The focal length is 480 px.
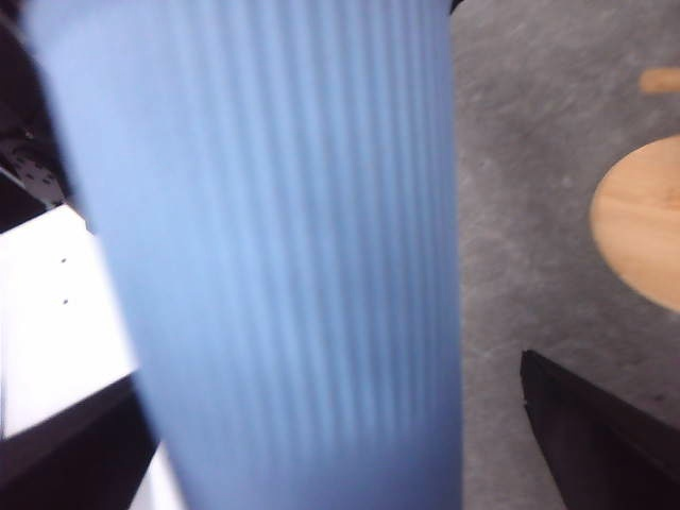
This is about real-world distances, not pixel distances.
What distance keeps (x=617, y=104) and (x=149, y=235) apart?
1.429ft

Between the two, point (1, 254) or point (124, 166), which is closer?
point (124, 166)

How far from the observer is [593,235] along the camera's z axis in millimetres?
355

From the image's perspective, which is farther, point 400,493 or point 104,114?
point 400,493

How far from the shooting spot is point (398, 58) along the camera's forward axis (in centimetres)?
7.2

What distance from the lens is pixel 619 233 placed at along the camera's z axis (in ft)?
1.111

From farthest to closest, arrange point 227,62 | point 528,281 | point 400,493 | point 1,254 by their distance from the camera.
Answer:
point 1,254 > point 528,281 > point 400,493 > point 227,62

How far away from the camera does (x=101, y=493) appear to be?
0.081m

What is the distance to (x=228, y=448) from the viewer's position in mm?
83

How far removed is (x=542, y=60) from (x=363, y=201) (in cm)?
45.0

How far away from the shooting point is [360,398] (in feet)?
0.269

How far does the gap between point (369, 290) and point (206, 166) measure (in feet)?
0.103

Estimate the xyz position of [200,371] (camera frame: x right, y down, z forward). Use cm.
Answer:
(-2.5, 1.9, 8.0)

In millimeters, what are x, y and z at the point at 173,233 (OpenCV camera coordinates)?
(-27, -3, 73)

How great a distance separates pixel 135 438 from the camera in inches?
3.60

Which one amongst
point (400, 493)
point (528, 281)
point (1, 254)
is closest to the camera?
point (400, 493)

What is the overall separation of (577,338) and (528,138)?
17.8 cm

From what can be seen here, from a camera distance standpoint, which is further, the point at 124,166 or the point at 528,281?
the point at 528,281

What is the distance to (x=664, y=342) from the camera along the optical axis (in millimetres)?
309

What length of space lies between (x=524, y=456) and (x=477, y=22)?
0.413m

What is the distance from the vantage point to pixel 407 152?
0.250ft

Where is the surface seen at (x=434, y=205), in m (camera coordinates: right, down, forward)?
(0.015, -0.008, 0.083)

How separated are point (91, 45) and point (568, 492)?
4.37 inches
